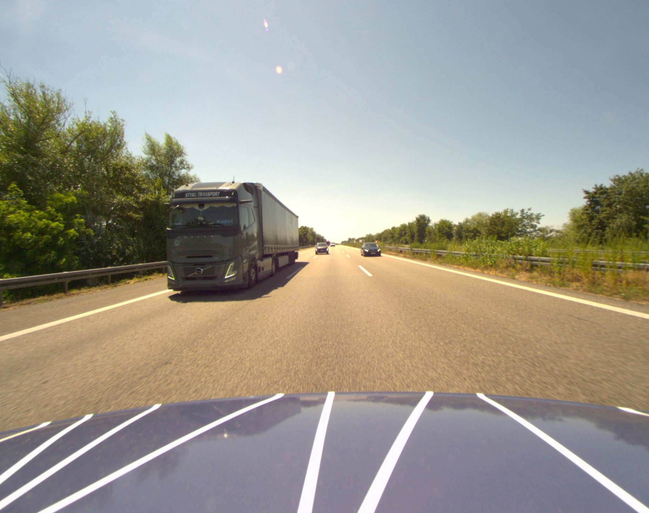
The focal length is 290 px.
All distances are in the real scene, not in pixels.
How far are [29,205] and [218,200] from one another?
9.61 meters

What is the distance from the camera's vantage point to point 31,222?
36.9 ft

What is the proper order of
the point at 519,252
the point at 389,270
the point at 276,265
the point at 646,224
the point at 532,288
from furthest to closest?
the point at 646,224 > the point at 389,270 > the point at 276,265 > the point at 519,252 > the point at 532,288

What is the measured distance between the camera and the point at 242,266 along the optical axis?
9603mm

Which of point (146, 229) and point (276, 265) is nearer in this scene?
point (276, 265)

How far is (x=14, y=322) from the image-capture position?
7.20m

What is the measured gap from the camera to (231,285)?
358 inches

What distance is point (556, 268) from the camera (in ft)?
32.0

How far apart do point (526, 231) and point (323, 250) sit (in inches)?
1382

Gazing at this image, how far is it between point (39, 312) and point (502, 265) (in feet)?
54.1

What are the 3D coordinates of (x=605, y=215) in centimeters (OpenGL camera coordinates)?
(3091, 448, -3086)

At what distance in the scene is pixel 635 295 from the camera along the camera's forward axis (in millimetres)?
7217

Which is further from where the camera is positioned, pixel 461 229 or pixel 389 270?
pixel 461 229

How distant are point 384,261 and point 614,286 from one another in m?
16.2

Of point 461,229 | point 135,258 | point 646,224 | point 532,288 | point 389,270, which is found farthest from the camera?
point 461,229

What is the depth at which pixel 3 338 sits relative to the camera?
19.4 ft

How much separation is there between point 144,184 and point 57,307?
1406 centimetres

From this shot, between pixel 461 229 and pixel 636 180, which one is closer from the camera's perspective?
pixel 636 180

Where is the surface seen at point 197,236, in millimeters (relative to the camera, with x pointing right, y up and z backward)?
(-3937, 615, -9126)

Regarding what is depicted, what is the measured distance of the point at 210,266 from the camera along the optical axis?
29.8ft

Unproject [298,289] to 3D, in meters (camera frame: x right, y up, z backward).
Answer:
(-0.92, -1.19, -10.55)

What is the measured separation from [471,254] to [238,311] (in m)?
13.5

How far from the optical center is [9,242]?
35.5ft
